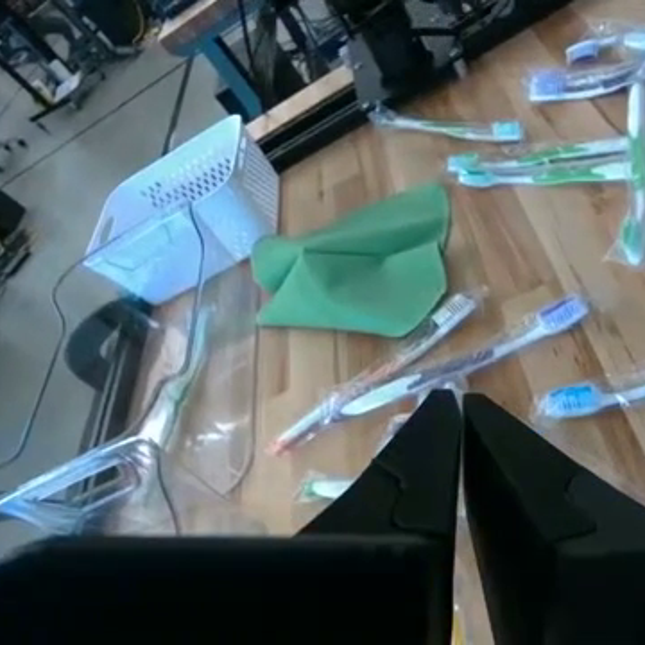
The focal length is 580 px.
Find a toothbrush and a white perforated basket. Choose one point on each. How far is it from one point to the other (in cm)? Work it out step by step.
Toothbrush: at (577, 400), depth ≈ 32.0 cm
White perforated basket: at (235, 206), depth ≈ 55.5 cm
Gap across the image ≈ 30.2 cm
Depth gap = 55.5 - 32.0 = 23.5 cm
Straight-line distance = sqrt(gap across the image^2 + depth gap^2) = sqrt(30.2^2 + 23.5^2) = 38.3 cm
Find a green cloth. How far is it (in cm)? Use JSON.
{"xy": [352, 276], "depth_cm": 46.9}
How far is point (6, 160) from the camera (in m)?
5.092
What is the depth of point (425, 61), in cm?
62.9
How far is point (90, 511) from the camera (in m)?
0.381
